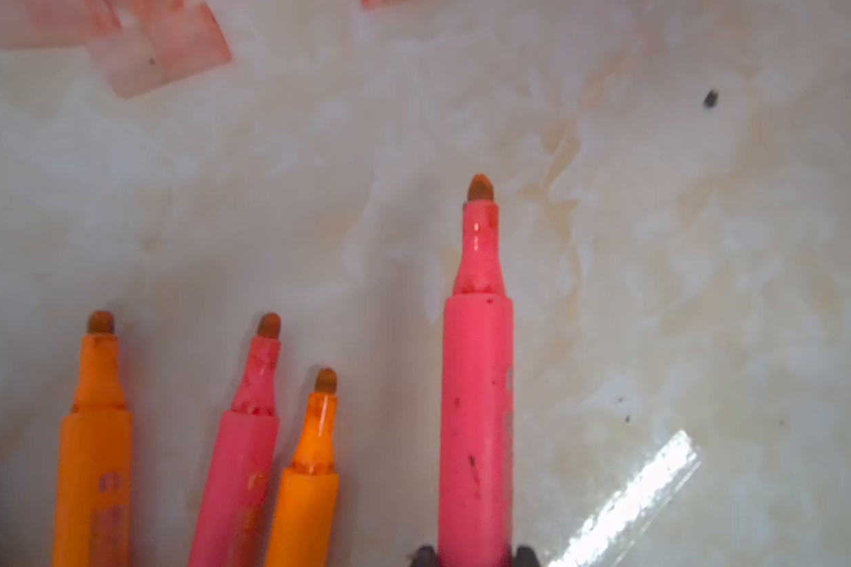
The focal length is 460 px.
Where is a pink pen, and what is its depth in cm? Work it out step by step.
Location: (478, 310)
Endpoints: (440, 448), (511, 449)
Apparent size = √((511 - 440)² + (449 - 448)²) = 71 px
Physical size ≈ 1.3 cm
Depth = focal length × physical size / apparent size = 460 × 1.3 / 71 = 8.4 cm
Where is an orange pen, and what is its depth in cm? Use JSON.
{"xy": [90, 546], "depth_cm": 11.2}
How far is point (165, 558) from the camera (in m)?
0.124
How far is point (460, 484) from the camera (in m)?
0.080
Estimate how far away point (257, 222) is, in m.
0.143
